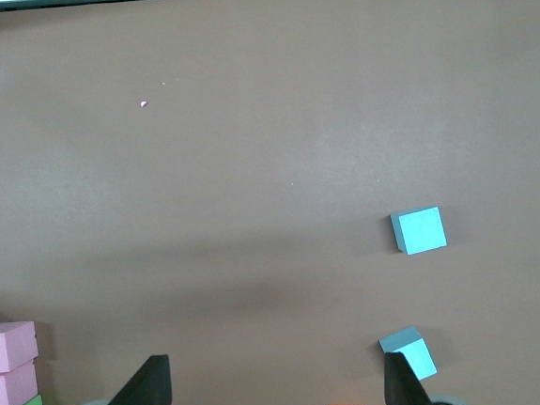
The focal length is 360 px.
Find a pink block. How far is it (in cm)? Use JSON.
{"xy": [17, 335], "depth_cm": 57.8}
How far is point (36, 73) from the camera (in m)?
0.582
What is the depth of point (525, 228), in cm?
57.9
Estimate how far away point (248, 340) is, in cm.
60.5
